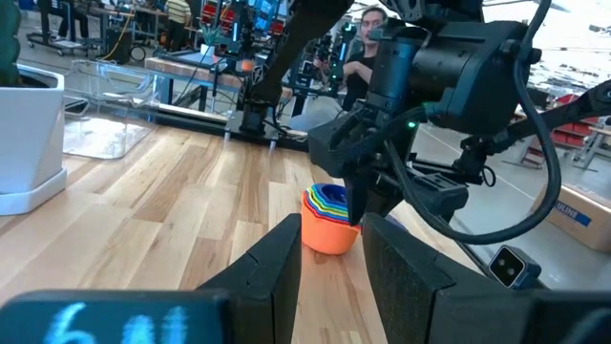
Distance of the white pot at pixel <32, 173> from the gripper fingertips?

15.0 inches

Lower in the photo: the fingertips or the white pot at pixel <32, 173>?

the fingertips

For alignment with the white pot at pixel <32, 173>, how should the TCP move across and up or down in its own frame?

12.2 inches left; 2.2 inches down

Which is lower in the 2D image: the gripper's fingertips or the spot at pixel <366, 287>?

the spot at pixel <366, 287>

